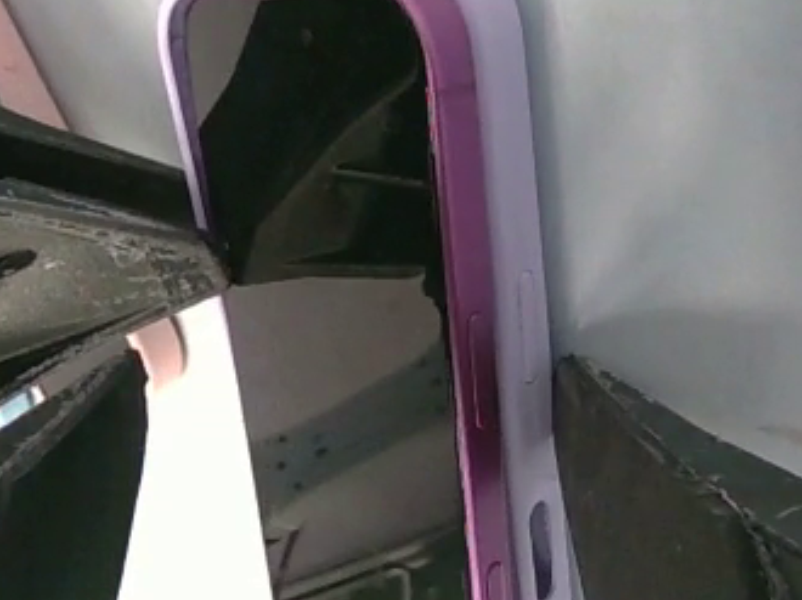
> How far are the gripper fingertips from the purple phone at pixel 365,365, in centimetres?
0.7 cm
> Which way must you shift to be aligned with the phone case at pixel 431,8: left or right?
Right
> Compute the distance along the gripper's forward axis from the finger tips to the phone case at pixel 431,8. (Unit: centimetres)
2.3 cm
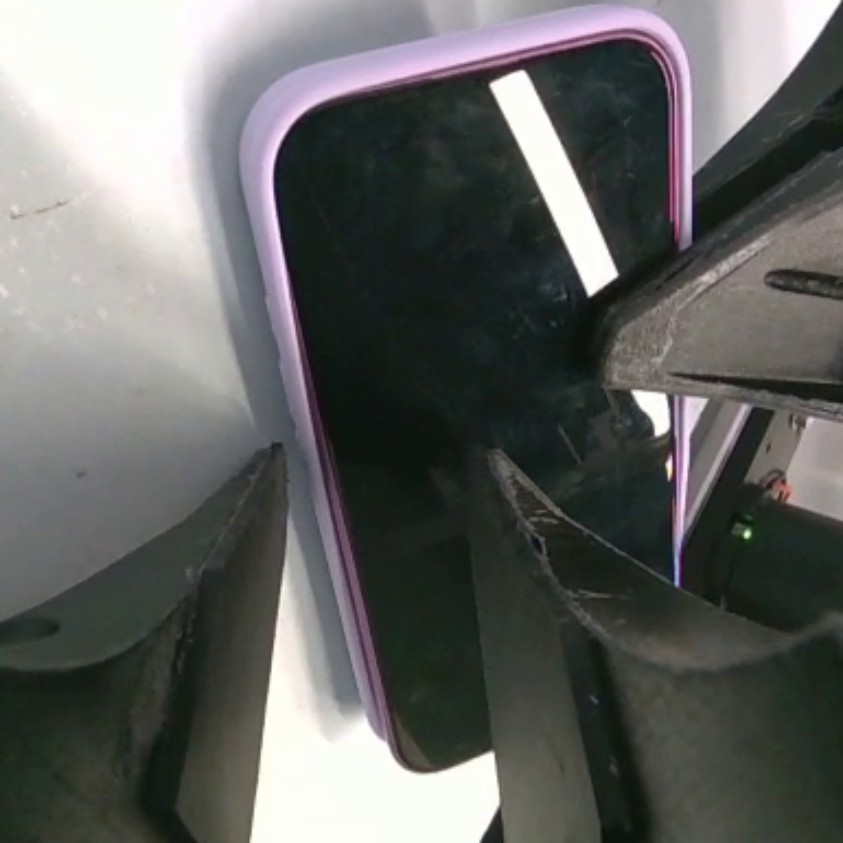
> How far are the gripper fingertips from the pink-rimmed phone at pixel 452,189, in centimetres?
4.9 cm
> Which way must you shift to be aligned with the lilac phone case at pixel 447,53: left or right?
Right
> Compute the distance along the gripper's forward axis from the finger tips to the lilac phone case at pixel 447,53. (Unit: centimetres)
3.4 cm
